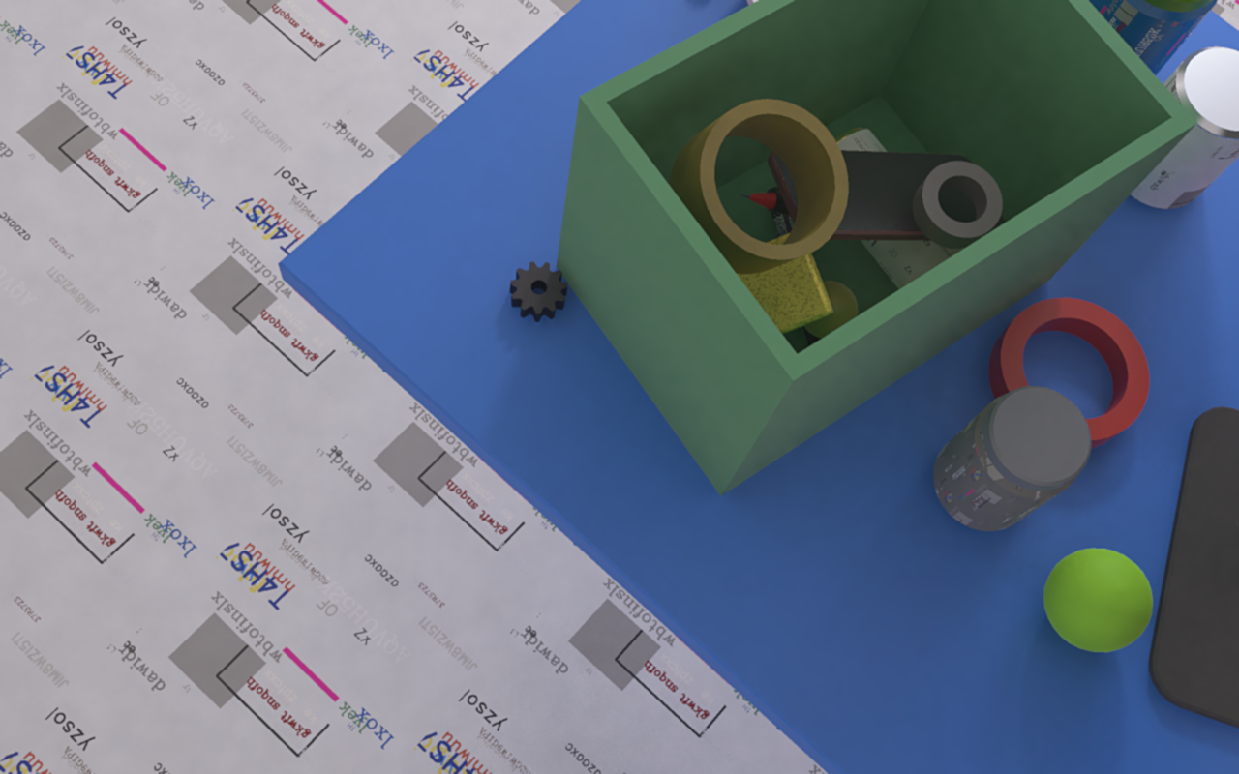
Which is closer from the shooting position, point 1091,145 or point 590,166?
point 590,166

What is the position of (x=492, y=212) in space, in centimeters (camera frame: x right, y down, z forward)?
(-9.1, -12.5, 96.9)

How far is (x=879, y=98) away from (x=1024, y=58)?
0.172 meters

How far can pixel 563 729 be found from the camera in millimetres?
1467

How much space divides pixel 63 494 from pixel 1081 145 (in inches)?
44.87

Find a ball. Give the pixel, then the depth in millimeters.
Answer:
(1098, 600), 848 millimeters

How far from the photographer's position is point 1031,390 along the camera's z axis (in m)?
0.844

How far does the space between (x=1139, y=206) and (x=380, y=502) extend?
876 mm

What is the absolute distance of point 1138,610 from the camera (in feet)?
2.786

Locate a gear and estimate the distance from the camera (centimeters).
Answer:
(540, 282), 94.1 centimeters

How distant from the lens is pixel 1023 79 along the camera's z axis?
0.884m

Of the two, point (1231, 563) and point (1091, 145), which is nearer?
point (1091, 145)

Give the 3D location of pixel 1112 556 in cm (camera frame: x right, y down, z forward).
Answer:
(31.4, 10.8, 86.4)

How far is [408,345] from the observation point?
92.7cm

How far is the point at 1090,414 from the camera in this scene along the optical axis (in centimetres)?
96.2

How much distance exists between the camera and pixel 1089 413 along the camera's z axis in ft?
3.156

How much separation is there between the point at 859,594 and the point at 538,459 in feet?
0.757

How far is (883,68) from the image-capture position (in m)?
0.987
